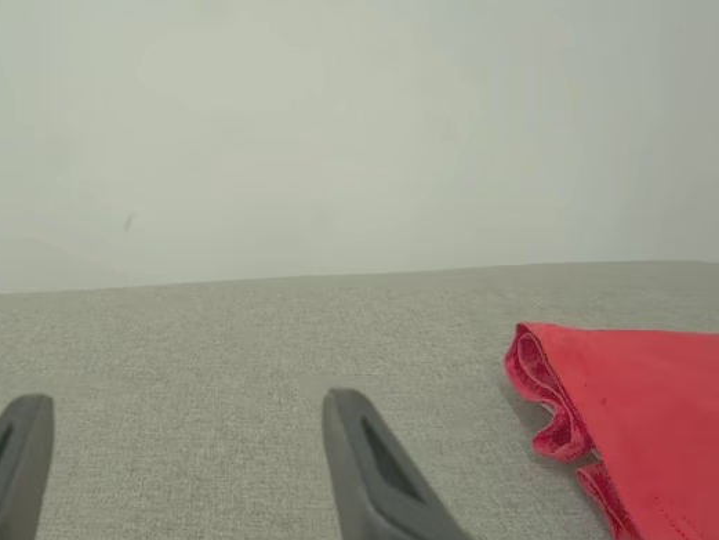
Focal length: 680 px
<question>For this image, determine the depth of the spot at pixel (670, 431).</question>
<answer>0.267 m.</answer>
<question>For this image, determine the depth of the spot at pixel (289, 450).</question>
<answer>0.285 m.</answer>
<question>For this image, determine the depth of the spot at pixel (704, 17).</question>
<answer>0.625 m.</answer>
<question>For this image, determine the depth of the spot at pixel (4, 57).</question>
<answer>0.556 m.</answer>
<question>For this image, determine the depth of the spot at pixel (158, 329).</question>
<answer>0.390 m.</answer>
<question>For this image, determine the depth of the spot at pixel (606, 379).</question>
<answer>0.290 m.</answer>
